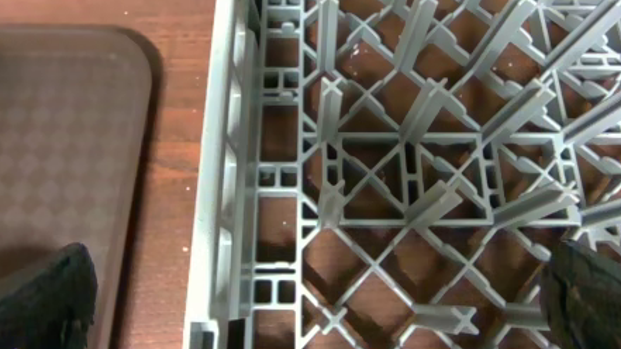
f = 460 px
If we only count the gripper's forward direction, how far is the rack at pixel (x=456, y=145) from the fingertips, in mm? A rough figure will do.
189 millimeters
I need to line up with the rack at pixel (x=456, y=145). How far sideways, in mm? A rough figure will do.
93 millimeters right
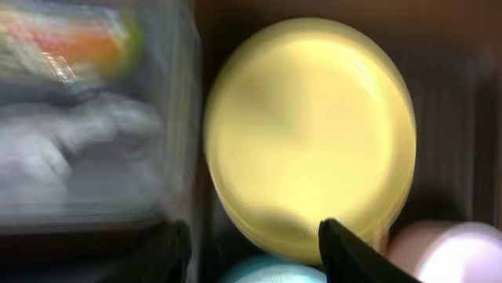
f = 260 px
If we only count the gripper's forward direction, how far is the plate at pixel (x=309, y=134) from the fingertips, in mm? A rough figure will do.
133 millimeters
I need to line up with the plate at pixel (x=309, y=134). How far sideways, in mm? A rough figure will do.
50 millimeters right
